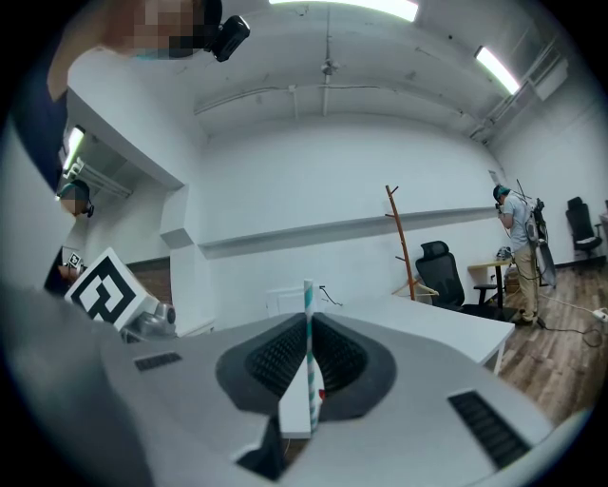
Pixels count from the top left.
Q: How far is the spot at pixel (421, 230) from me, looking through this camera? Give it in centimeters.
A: The camera is 141 cm from the spot at pixel (421, 230).
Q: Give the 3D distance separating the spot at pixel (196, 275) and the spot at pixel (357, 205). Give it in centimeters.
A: Roughly 172 cm in a straight line.
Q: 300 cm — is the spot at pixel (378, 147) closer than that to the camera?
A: yes
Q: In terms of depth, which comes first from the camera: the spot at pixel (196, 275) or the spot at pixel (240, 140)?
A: The spot at pixel (196, 275) is closest.
